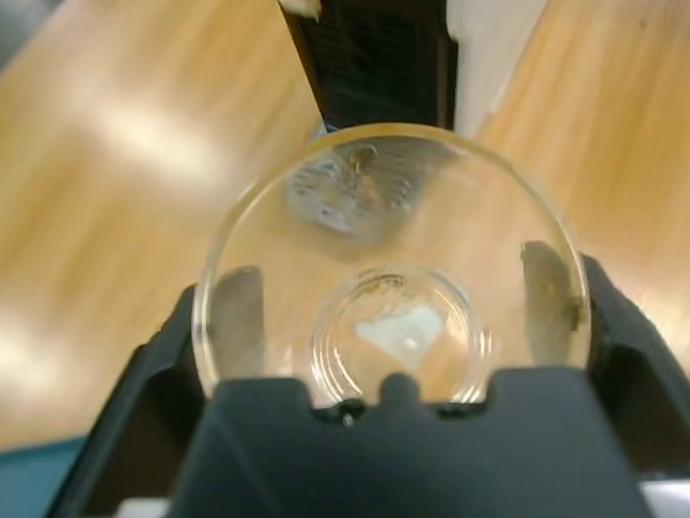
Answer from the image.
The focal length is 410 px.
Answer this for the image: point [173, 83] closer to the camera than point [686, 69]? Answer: No
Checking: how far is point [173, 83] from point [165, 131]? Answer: Around 1.9 inches
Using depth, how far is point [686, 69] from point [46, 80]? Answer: Around 20.3 inches
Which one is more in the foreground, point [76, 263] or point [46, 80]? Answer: Point [76, 263]
